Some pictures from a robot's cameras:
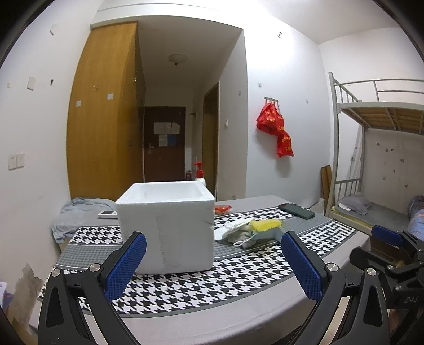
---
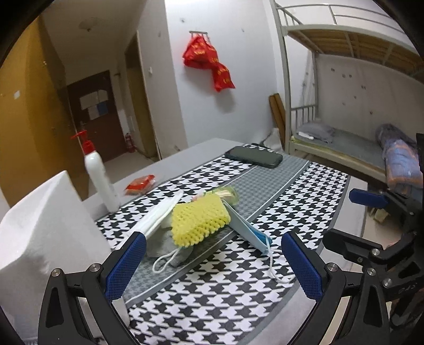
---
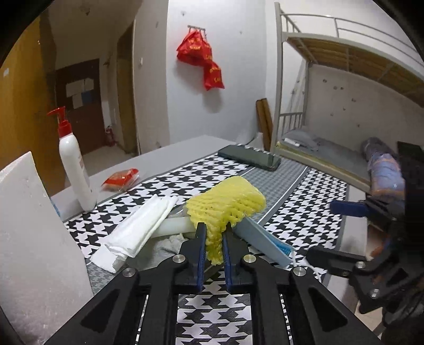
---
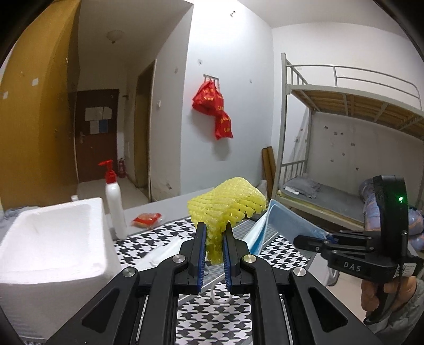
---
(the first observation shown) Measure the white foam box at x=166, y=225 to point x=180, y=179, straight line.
~3.92 metres
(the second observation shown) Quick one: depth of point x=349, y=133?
~1.40 metres
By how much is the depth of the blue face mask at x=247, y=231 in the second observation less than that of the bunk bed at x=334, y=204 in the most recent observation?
1.05 metres
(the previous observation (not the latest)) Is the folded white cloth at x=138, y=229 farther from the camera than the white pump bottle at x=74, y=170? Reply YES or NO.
NO
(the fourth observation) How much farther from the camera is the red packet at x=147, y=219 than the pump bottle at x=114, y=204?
~0.10 metres
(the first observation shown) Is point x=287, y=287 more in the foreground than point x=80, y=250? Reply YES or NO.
YES
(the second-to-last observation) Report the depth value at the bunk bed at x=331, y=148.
~1.40 metres
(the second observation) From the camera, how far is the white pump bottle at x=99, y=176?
~0.28 metres
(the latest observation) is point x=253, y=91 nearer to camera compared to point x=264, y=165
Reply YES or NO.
YES
